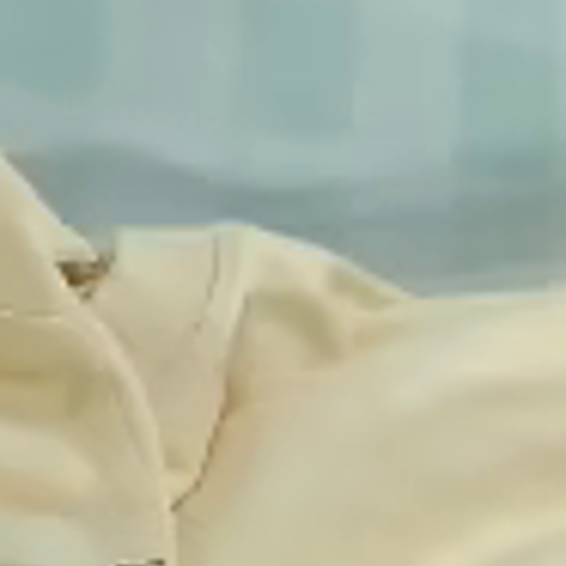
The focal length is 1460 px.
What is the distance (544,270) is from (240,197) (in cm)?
10.9

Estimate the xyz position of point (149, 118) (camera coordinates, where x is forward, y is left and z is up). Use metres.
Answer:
(0.338, 0.031, 0.038)

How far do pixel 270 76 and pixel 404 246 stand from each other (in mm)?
59

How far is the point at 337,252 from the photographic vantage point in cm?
37.3

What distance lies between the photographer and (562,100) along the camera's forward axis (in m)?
0.431

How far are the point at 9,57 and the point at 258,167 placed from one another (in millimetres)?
71

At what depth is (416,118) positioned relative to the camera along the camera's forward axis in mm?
393

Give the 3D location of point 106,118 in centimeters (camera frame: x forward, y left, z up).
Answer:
(33.1, 4.0, 3.7)

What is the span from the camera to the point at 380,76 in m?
0.386

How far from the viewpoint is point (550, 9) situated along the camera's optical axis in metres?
0.429

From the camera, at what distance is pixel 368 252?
0.379 m

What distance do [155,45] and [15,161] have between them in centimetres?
4.8

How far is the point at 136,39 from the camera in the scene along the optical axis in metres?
0.338

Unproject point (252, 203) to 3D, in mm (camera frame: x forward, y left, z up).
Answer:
(356, 7, 19)

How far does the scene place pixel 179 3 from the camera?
34.7cm

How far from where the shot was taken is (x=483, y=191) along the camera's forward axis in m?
0.408
